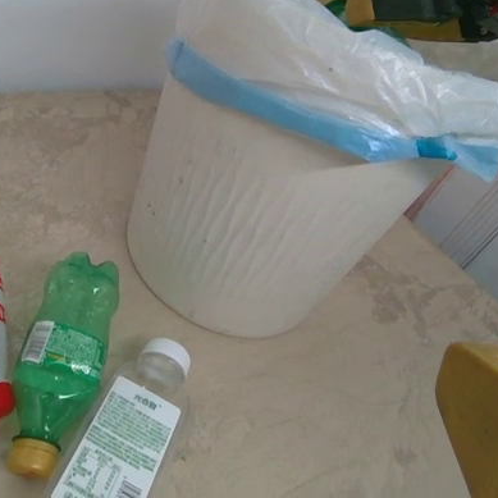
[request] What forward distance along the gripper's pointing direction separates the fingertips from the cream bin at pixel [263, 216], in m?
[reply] 0.253 meters
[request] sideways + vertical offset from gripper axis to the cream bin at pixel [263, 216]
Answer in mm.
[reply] right by 58 millimeters; down by 109 millimeters
